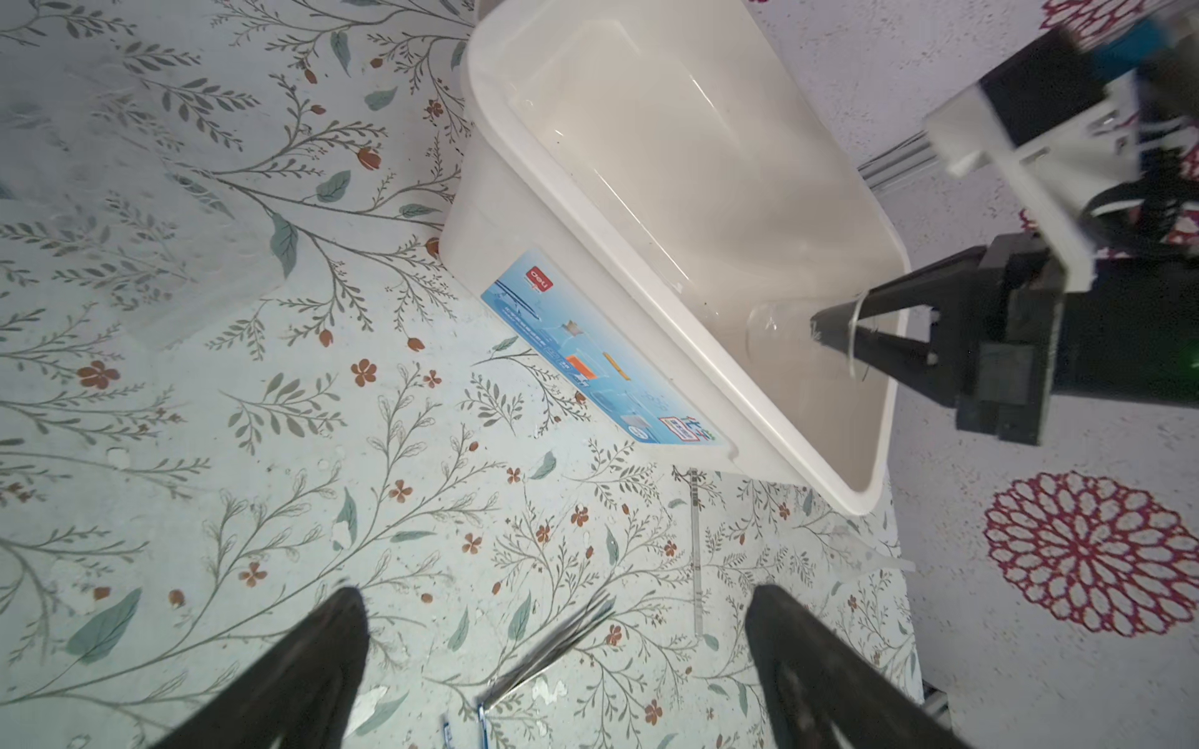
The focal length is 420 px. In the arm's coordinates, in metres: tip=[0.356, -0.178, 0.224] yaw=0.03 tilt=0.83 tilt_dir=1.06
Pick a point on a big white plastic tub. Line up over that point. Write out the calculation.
Big white plastic tub: at (664, 196)
Where the gripper would land: (398, 519)
Offset right in the picture ≈ 0.210 m
Offset up in the picture ≈ 0.269 m
Picture right, in the arm's axes = (cos(yaw), sin(yaw)) = (cos(0.03), sin(0.03)) = (1.000, 0.030)
Picture up, in the arm's axes = (-sin(yaw), cos(yaw)) = (-0.030, 1.000)
Move = offset right × picture right + offset up × picture up = 0.210 × (1.000, 0.030) + 0.269 × (-0.030, 1.000) = (0.202, 0.275) m
New position = tip + move = (0.356, -0.178) + (0.202, 0.275) = (0.558, 0.097) m
Length of the move = √(0.202² + 0.275²) = 0.341 m
Lined up before the move (within 0.02 m)? 0.341 ≥ 0.02, so no
